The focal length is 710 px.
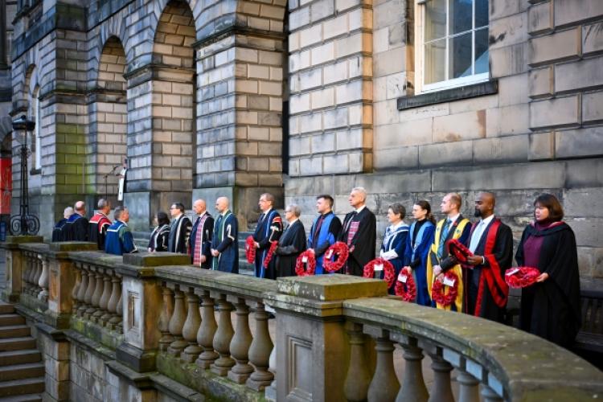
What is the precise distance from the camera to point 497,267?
255 inches

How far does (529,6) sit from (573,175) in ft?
6.86

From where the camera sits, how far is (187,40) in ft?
60.4

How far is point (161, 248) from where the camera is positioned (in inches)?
437

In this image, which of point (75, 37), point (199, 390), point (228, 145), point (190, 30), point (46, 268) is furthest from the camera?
point (75, 37)

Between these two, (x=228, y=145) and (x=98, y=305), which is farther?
(x=228, y=145)

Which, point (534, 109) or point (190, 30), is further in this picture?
point (190, 30)

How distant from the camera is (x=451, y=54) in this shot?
10141 millimetres

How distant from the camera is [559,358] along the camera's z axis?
96.7 inches

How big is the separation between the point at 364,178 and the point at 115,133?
14.3m

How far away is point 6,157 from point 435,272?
3169 centimetres

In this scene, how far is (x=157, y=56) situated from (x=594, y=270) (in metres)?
13.5

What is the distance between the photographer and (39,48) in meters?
25.5

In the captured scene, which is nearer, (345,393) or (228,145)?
(345,393)

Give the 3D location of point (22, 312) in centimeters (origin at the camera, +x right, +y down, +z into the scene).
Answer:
(-422, 168, 1066)

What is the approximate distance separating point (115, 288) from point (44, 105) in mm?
19785

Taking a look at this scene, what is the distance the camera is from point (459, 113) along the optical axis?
956 cm

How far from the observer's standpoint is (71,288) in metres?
8.91

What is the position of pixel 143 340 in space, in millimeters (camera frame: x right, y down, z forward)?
(-1441, 1272, 6438)

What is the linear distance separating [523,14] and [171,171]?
470 inches

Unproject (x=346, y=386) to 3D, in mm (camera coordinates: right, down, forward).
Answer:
(247, 1028, 3914)

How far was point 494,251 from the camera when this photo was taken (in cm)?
654

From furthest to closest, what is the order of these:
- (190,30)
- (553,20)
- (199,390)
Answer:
(190,30) > (553,20) > (199,390)
